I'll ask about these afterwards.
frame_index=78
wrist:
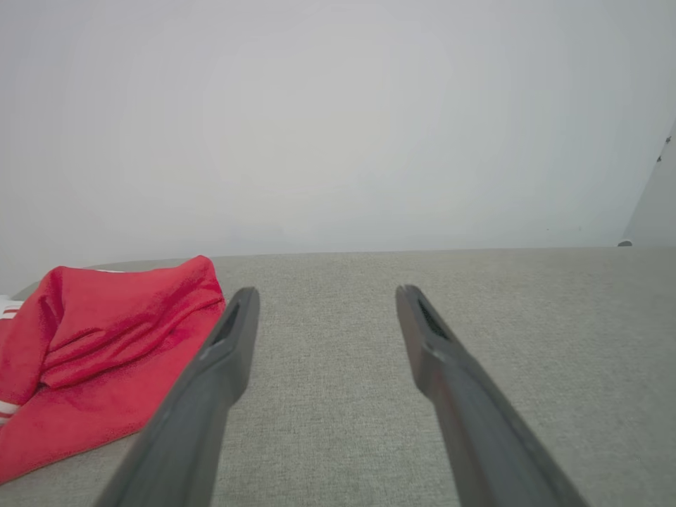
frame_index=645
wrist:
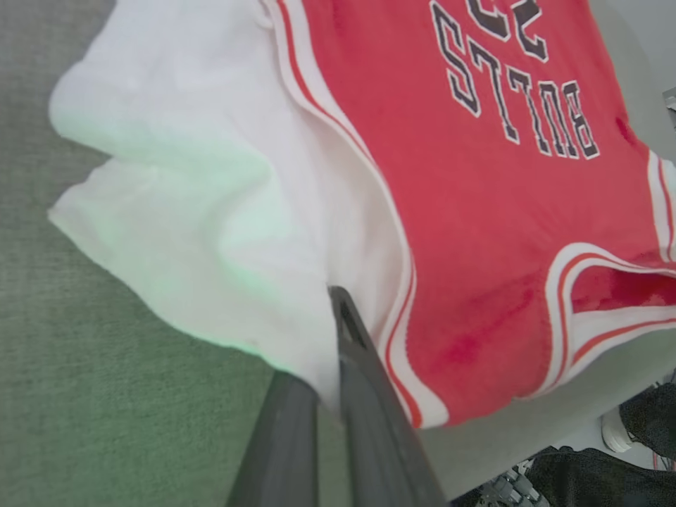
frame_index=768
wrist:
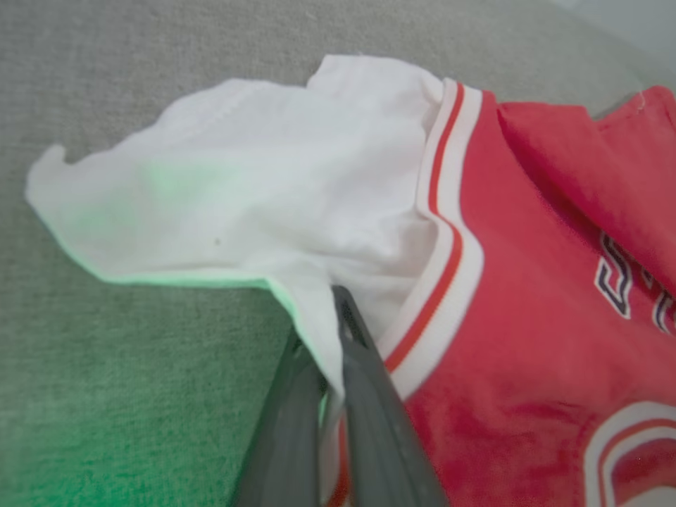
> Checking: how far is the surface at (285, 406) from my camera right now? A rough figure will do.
6 cm
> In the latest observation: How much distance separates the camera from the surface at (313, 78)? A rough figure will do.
13 cm
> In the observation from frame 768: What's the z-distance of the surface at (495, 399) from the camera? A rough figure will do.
11 cm
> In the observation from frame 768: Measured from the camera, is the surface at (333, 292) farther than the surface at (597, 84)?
no
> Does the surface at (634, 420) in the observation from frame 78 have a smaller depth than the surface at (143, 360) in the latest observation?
no
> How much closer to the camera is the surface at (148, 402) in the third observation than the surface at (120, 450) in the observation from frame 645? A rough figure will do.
3 cm
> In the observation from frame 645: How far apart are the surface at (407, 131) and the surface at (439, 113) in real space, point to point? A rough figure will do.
3 cm
